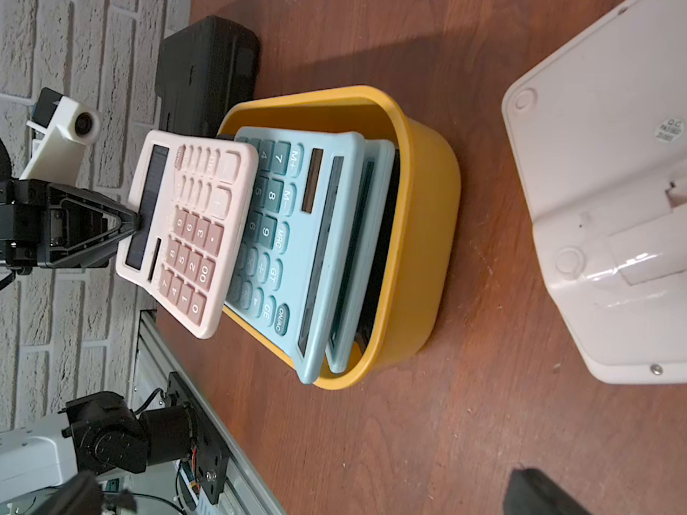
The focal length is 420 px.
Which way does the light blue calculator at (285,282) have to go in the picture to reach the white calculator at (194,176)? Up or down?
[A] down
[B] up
B
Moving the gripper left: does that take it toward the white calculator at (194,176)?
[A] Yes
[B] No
A
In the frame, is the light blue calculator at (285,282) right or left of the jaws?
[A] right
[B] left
B
